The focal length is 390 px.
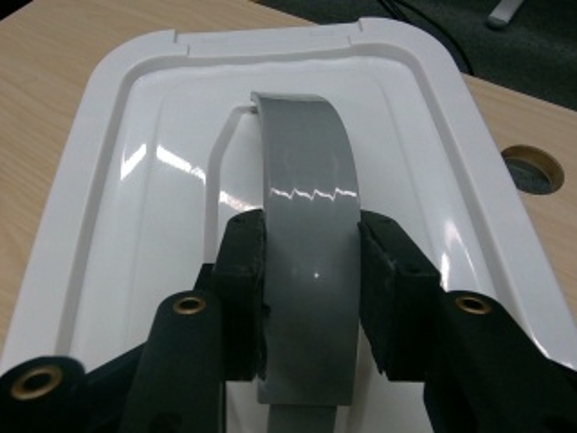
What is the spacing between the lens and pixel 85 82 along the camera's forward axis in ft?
1.220

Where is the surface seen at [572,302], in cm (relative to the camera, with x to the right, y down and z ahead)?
(18.5, 5.6, 26.0)

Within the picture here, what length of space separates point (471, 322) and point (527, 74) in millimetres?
1557

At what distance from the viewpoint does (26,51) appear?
1.309 feet

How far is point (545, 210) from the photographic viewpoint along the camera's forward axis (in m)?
0.296

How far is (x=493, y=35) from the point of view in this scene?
143.8 cm

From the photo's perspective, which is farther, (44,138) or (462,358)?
(44,138)

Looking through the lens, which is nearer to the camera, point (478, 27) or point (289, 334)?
point (289, 334)

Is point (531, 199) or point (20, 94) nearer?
point (531, 199)

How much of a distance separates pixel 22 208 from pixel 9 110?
0.119 metres

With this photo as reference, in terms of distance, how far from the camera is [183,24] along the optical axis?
42.0 cm

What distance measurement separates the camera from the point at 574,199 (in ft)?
0.990

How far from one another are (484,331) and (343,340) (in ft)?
0.113

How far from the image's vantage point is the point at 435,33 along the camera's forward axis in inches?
57.34

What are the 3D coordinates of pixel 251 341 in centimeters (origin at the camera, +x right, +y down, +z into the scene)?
(-0.7, 2.3, 7.2)

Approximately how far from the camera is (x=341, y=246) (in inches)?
3.67

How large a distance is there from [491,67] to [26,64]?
1.400 m

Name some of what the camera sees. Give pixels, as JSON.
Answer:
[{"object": "glossy white lid", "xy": [128, 235]}]
